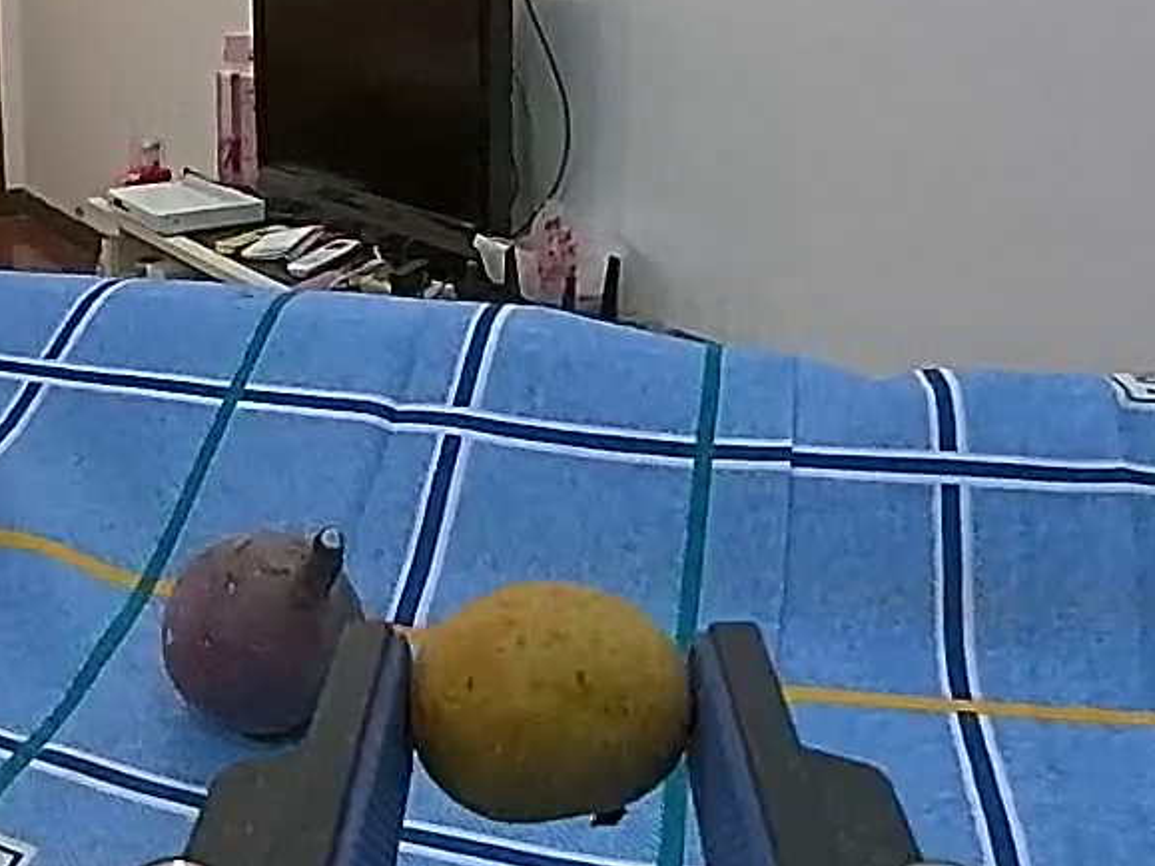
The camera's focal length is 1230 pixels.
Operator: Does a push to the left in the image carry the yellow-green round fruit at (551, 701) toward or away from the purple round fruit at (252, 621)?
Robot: toward
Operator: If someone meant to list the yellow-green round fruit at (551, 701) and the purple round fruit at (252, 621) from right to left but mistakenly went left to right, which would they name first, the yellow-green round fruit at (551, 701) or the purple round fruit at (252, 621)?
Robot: the purple round fruit
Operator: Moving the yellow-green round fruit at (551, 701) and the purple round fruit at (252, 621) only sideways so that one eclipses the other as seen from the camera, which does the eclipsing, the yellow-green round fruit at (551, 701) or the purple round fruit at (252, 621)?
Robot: the yellow-green round fruit
